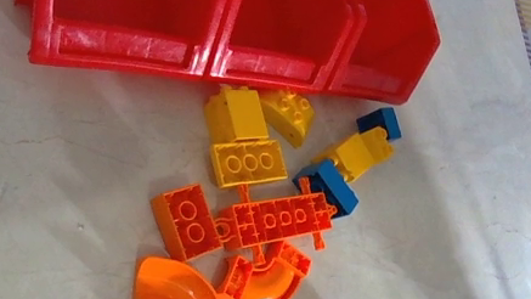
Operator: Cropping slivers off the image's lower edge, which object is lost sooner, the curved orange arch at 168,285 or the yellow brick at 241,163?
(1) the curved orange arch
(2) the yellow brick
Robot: 1
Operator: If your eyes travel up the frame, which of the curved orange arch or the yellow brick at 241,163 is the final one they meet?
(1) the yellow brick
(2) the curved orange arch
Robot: 1
